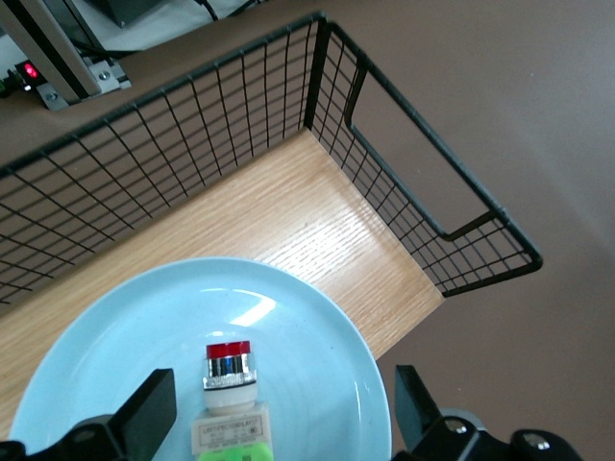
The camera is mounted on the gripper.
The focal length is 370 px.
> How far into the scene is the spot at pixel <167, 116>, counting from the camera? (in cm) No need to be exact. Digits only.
43
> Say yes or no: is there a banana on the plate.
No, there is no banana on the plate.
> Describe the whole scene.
A light blue plate rests on a pale wood-grain board next to black wire mesh sides, with a small red-topped device with a silver band on or above the plate. Black gripper fingers reach in from the bottom edge. The surface around them is brown, and some metal equipment with a glowing red light sits at the top left.
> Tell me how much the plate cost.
Can't tell from the photo.
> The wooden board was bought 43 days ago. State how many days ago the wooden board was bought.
43 days ago.
